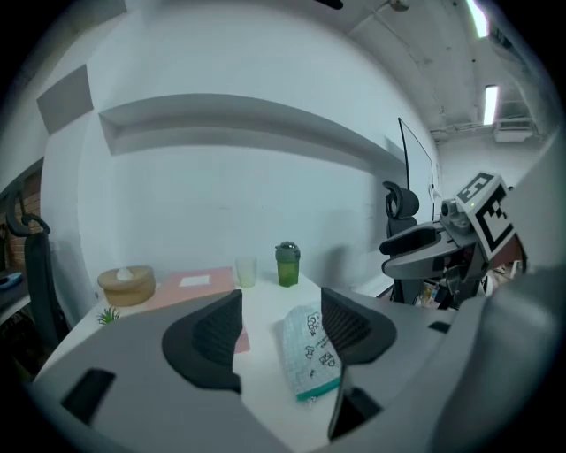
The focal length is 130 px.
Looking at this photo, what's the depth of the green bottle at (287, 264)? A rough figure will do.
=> Approximately 17 inches
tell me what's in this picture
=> a wide-angle gripper view of a white table against a white wall, with a few household items on it and another robot gripper with a black and white marker off to the right.
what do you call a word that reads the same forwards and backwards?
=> it's called a palindrome, like 'level'.
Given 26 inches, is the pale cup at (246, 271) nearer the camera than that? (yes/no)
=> Yes
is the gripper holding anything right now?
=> no, its fingers are open and don't seem to be gripping anything.
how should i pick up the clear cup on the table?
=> grip it gently around the sides and keep it upright so it doesn't tip or crack.
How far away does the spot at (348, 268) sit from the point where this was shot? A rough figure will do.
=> Approximately 37 inches
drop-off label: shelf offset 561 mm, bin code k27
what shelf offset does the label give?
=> the label gives a shelf offset of 561 mm.
